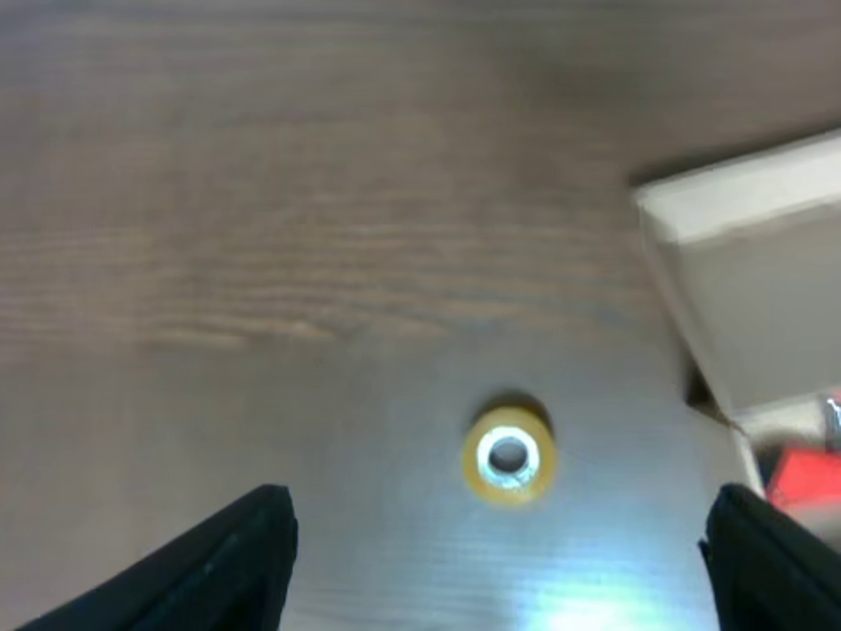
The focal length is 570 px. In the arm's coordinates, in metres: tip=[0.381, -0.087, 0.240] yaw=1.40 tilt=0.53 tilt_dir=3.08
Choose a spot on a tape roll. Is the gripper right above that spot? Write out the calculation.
Tape roll: pixel (510, 458)
Going straight down, the gripper lands at: (518, 402)
Error right in the picture ~ -0.005 m
Error up in the picture ~ -0.032 m
Picture right, in the arm's axes = (cos(yaw), sin(yaw)) = (cos(1.40), sin(1.40)) = (0.170, 0.985)
Picture up, in the arm's axes = (-sin(yaw), cos(yaw)) = (-0.985, 0.170)
Move = error right * picture right + error up * picture up = -0.005 * (0.170, 0.985) + (-0.032) * (-0.985, 0.170) = (0.031, -0.010) m
Goal = tip + move = (0.381, -0.087) + (0.031, -0.010) = (0.412, -0.097) m
Length of the move = sqrt(0.031**2 + (-0.010)**2) = 0.033 m
Lined up (within 0.02 m)? 0.033 >= 0.02, so no
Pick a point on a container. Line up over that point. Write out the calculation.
Container: pixel (840, 209)
Going straight down, the gripper lands at: (518, 402)
Error right in the picture ~ 0.193 m
Error up in the picture ~ 0.116 m
Picture right, in the arm's axes = (cos(yaw), sin(yaw)) = (cos(1.40), sin(1.40)) = (0.170, 0.985)
Picture up, in the arm's axes = (-sin(yaw), cos(yaw)) = (-0.985, 0.170)
Move = error right * picture right + error up * picture up = 0.193 * (0.170, 0.985) + 0.116 * (-0.985, 0.170) = (-0.081, 0.210) m
Goal = tip + move = (0.381, -0.087) + (-0.081, 0.210) = (0.300, 0.123) m
Length of the move = sqrt((-0.081)**2 + 0.210**2) = 0.225 m
Lined up before the move (within 0.02 m)? 0.225 >= 0.02, so no
